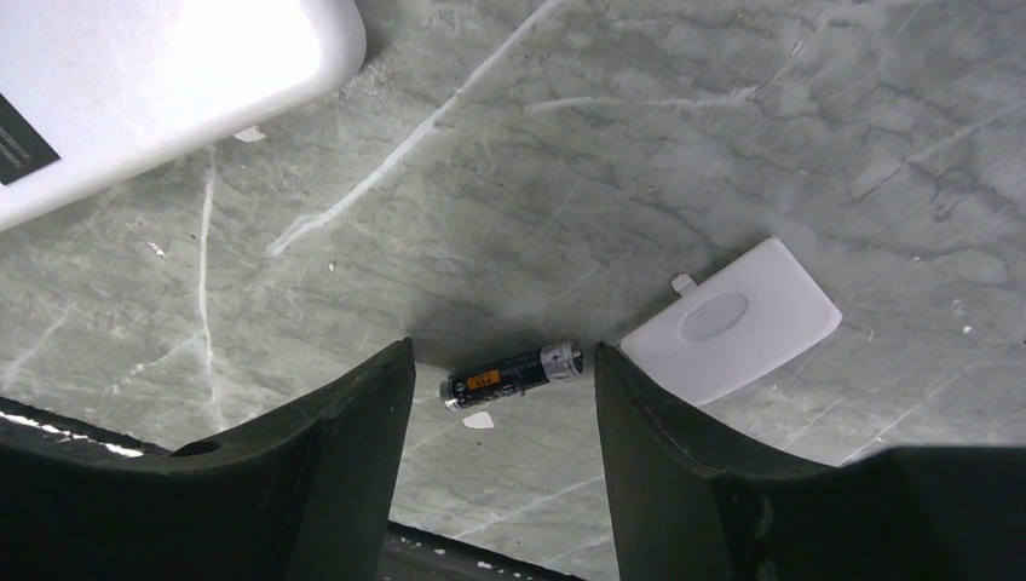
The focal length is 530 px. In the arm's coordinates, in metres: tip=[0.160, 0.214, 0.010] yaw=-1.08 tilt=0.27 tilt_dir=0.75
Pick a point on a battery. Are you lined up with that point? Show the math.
Battery: pixel (476, 386)
Going straight down, the gripper lands at: (502, 353)
Error right in the picture ~ -0.007 m
Error up in the picture ~ -0.009 m
Picture right, in the arm's axes = (cos(yaw), sin(yaw)) = (cos(-1.08), sin(-1.08)) = (0.471, -0.882)
Picture up, in the arm's axes = (-sin(yaw), cos(yaw)) = (0.882, 0.471)
Move = error right * picture right + error up * picture up = -0.007 * (0.471, -0.882) + (-0.009) * (0.882, 0.471) = (-0.011, 0.002) m
New position = tip + move = (0.160, 0.214) + (-0.011, 0.002) = (0.149, 0.216) m
Length of the move = sqrt((-0.011)**2 + 0.002**2) = 0.011 m
Lined up (within 0.02 m)? 0.011 < 0.02, so yes
